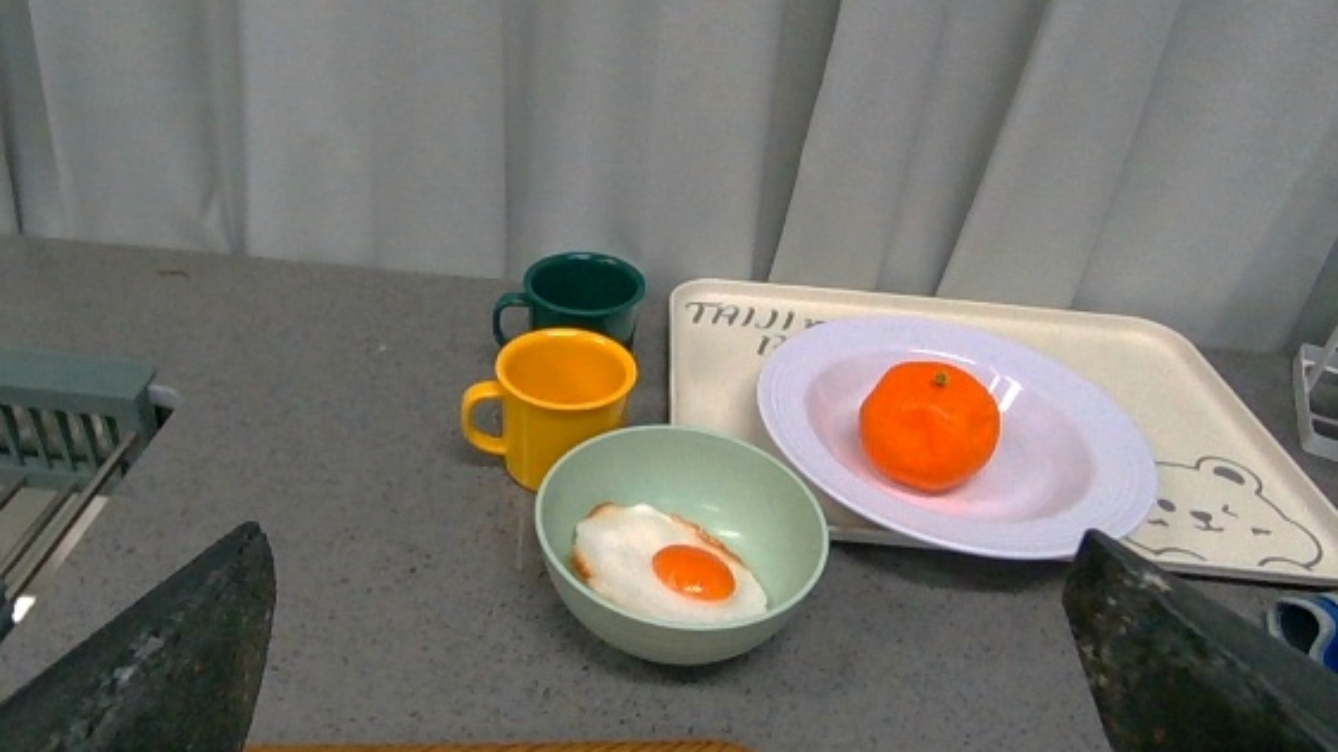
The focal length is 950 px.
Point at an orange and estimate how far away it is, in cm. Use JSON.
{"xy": [927, 420], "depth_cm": 51.9}
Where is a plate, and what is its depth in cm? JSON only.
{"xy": [1070, 467], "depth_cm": 56.6}
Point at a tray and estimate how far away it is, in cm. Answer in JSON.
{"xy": [1239, 512], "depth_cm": 55.9}
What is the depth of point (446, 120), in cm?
68.1
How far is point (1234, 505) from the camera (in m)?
0.56
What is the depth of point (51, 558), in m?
0.55
